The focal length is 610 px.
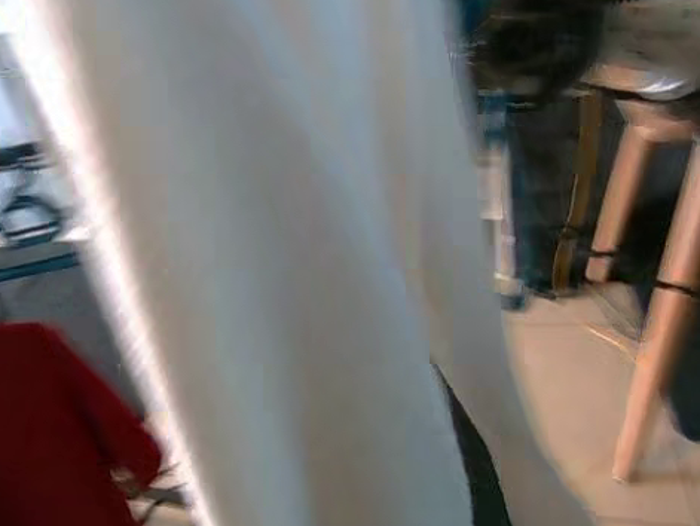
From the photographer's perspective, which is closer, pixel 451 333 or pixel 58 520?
pixel 451 333

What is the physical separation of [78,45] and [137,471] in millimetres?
693

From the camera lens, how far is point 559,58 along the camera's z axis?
31.3 centimetres

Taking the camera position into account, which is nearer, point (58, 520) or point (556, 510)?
point (556, 510)

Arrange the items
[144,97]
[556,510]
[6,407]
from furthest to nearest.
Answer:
[6,407] > [556,510] > [144,97]

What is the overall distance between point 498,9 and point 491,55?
0.02 meters

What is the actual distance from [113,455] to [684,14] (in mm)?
688

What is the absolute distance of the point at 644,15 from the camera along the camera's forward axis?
326mm

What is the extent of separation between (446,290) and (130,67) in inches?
4.74

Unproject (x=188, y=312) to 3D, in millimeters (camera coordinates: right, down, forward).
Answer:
(-36, 11, 132)

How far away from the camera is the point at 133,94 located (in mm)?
125

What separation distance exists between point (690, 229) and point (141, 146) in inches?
39.80

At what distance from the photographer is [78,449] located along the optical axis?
66.7 centimetres

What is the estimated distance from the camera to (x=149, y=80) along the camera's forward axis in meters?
0.12

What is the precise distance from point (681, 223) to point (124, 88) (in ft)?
3.39

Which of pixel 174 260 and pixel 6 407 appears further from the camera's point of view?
pixel 6 407

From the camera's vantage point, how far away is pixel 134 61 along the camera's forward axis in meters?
0.12

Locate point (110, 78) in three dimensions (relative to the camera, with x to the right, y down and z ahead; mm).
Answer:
(-51, -39, 123)

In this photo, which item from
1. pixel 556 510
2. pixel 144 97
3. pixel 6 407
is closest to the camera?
pixel 144 97

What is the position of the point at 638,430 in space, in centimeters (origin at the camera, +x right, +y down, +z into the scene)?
(53.5, 31.1, 115.3)

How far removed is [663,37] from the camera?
0.33m

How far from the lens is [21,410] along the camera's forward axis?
0.61 m

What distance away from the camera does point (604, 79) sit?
0.35 meters
